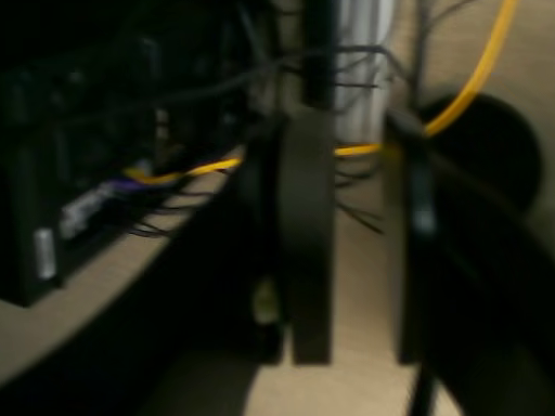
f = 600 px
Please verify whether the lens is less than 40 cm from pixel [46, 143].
No

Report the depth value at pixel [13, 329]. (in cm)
Approx. 141.7 cm

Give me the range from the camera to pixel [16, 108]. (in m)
Approx. 0.490 m

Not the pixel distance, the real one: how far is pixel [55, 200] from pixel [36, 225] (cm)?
Approx. 2.9 cm

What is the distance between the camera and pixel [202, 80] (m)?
Approx. 0.762 m

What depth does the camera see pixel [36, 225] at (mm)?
Approx. 545 mm

